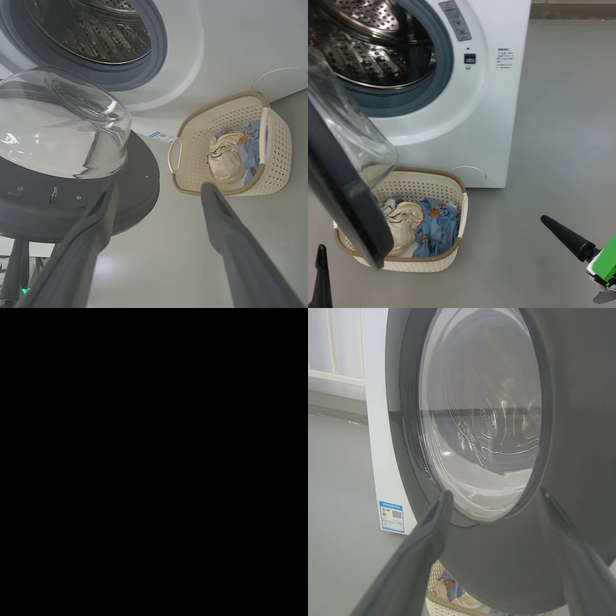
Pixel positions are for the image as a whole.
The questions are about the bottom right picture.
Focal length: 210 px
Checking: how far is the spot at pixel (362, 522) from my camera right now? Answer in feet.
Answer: 2.4 feet
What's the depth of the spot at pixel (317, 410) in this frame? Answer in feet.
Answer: 5.0 feet
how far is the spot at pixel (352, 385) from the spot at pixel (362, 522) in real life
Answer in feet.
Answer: 4.0 feet
